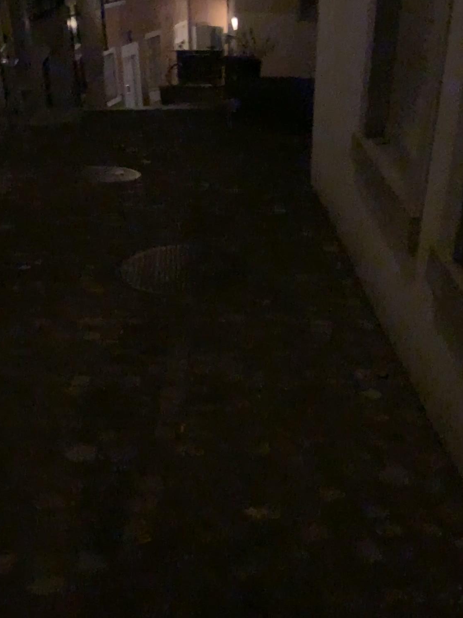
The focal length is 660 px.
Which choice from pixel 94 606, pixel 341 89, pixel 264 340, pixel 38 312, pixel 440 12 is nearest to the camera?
pixel 94 606

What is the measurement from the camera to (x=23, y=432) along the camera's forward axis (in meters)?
2.24

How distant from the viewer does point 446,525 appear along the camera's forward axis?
70.9 inches

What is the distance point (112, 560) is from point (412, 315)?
1.37 m

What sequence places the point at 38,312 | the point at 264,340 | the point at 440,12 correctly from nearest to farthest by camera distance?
the point at 440,12 < the point at 264,340 < the point at 38,312

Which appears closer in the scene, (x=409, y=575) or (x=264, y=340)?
(x=409, y=575)

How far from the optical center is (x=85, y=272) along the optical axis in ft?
11.7

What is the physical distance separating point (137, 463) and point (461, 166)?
1.34m

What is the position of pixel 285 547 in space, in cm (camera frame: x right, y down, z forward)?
(14, 63, 175)

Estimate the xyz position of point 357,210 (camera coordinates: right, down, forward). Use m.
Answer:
(0.65, -0.51, 3.39)

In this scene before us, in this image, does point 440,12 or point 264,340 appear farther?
point 264,340

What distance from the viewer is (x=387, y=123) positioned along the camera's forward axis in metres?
3.06

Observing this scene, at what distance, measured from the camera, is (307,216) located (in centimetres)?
450

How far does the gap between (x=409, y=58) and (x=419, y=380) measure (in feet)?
4.45

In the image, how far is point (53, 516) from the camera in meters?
1.88

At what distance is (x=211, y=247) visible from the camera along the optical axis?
13.0 feet

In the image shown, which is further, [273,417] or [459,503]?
[273,417]

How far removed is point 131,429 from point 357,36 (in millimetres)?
2277

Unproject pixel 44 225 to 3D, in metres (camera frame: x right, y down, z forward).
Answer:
(-1.20, -0.53, 4.28)

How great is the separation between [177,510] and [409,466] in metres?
0.73

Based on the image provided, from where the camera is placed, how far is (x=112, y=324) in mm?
2992

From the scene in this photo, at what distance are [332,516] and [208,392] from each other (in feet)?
2.57

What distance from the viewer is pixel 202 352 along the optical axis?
2769mm
